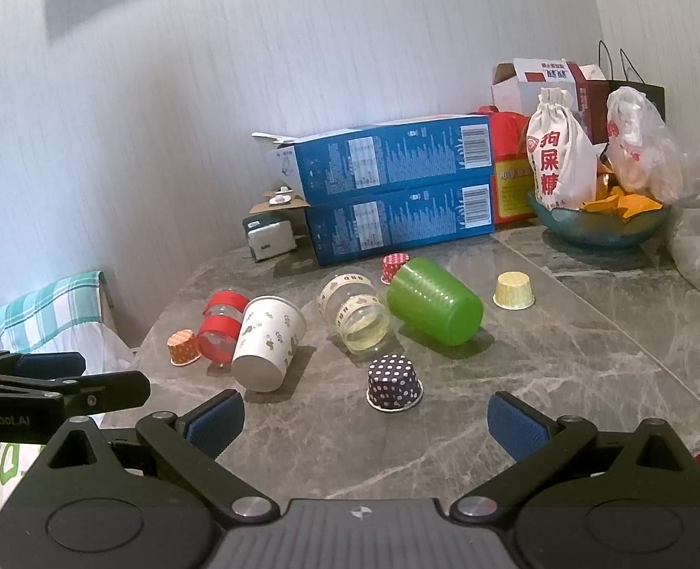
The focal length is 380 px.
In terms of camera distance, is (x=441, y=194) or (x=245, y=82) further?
(x=245, y=82)

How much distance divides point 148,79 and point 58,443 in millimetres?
890

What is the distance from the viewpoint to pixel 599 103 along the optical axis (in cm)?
67.9

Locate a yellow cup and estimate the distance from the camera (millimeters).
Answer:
(513, 291), 401 millimeters

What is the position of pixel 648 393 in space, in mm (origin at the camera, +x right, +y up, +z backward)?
(250, -89, -241)

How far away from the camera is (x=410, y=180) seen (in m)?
0.59

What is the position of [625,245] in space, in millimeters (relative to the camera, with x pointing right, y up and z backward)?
(389, 61, -442)

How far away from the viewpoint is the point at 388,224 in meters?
0.62

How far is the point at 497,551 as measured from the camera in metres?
0.04

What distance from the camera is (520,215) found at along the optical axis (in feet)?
2.14

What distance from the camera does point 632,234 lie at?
0.41 m

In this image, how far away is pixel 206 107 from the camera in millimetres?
738

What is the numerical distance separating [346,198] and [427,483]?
450 millimetres

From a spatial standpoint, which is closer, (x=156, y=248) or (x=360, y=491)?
(x=360, y=491)

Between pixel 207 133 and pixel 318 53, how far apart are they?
295 millimetres

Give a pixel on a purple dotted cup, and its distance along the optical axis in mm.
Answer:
[395,382], 301 mm

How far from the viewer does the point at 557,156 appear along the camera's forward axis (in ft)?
1.53

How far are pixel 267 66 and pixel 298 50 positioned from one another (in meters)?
0.07

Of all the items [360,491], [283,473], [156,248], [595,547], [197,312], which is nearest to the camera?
[595,547]

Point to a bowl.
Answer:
[598,224]

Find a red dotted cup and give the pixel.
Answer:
(393,266)

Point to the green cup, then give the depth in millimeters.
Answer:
[436, 302], 356 millimeters
